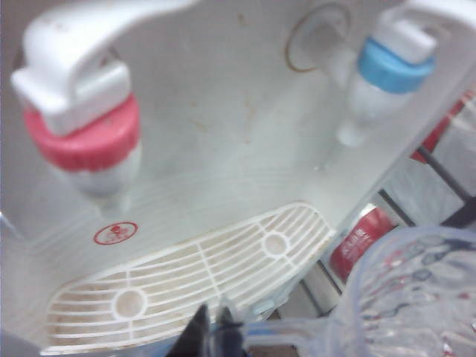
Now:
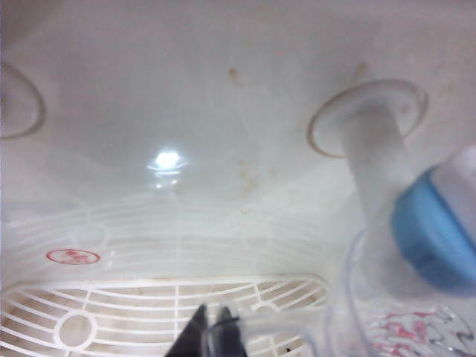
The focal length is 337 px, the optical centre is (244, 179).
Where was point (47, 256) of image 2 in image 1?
[95, 239]
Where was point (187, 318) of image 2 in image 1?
[216, 264]
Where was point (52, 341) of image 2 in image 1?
[113, 319]
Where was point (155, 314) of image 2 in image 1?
[189, 269]
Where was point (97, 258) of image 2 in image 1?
[135, 229]
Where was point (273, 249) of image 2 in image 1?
[268, 180]
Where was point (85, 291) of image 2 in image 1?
[124, 272]
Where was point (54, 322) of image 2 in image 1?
[109, 304]
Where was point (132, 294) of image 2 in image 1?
[164, 262]
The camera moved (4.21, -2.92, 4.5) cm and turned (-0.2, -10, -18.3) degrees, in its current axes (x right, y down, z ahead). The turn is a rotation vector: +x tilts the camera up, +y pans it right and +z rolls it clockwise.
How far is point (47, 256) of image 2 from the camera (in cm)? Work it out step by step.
Same point in image 1: (95, 239)
Lens distortion: small
With the camera's turn undone = (95, 239) rotated by (0.2, 10, 18.3) degrees = (150, 196)
Shift in x = 150 - 47 = 103 px
Pixels from centre = 150 - 244 = -94 px
Depth = (focal length * move right - pixels from centre * move ahead) / shift = (337 * 4.21 - (-94) * 4.5) / 103 = (1418.77 - (-423)) / 103 = 1841.77 / 103 = 17.9 cm
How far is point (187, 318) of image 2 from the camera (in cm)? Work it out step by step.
Same point in image 1: (216, 264)
Lens distortion: small
With the camera's turn undone = (216, 264) rotated by (0.2, 10, 18.3) degrees = (249, 259)
Shift in x = 249 - 187 = 62 px
Pixels from centre = 249 - 244 = 5 px
Depth = (focal length * move right - pixels from centre * move ahead) / shift = (337 * 4.21 - 5 * 4.5) / 62 = (1418.77 - 22.5) / 62 = 1396.27 / 62 = 22.5 cm
